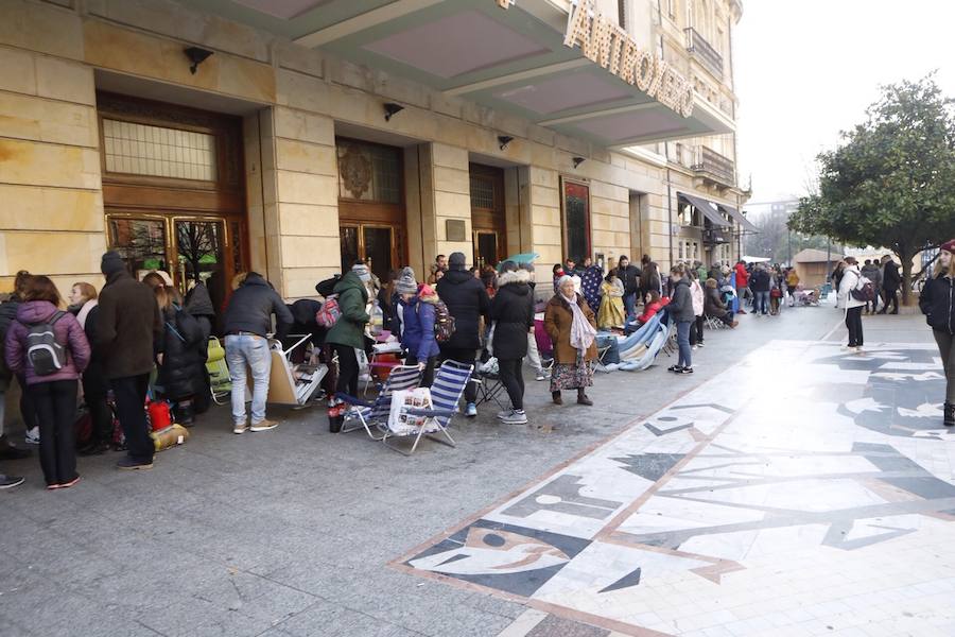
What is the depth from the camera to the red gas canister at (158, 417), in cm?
650.8
